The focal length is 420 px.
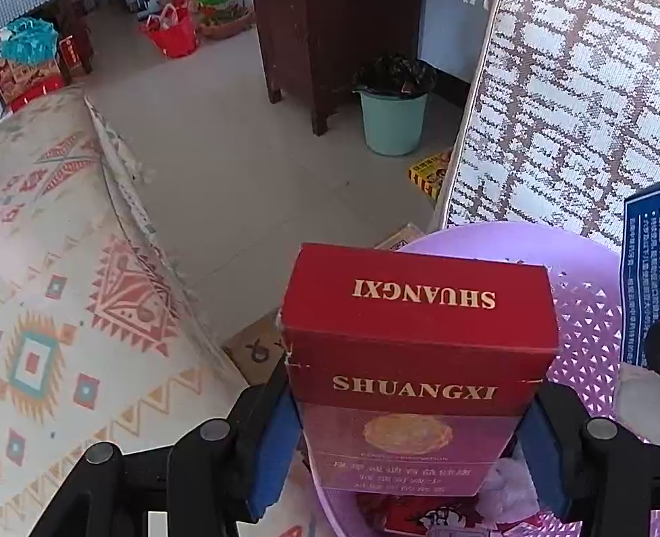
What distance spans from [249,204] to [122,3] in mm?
3524

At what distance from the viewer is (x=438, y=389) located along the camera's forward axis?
8.3 centimetres

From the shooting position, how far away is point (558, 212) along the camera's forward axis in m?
0.40

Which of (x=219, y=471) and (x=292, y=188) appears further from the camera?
(x=292, y=188)

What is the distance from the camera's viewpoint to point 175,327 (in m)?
0.23

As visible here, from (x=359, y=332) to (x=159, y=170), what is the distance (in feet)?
5.41

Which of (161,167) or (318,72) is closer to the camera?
(318,72)

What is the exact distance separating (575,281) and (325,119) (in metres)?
1.40

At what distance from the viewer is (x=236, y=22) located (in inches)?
87.00

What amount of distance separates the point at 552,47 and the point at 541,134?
0.10m

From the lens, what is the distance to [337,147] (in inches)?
58.21

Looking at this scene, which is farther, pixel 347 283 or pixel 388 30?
pixel 388 30

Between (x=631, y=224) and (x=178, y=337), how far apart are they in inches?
8.93

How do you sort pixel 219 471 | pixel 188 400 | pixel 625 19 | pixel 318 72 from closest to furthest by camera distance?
pixel 219 471 < pixel 188 400 < pixel 625 19 < pixel 318 72

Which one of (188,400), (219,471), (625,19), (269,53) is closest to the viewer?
(219,471)

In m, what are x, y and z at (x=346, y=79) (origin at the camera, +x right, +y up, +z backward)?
(0.043, 0.687, -1.413)

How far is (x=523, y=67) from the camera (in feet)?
1.17

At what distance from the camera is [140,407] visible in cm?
19.6

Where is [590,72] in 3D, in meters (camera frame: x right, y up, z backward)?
(0.235, 0.182, -0.298)

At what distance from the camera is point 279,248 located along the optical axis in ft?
4.04

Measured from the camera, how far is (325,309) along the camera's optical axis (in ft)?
0.26

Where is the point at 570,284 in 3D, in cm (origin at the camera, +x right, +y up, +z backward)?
(14.8, -1.2, -22.8)

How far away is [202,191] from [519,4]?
4.159ft
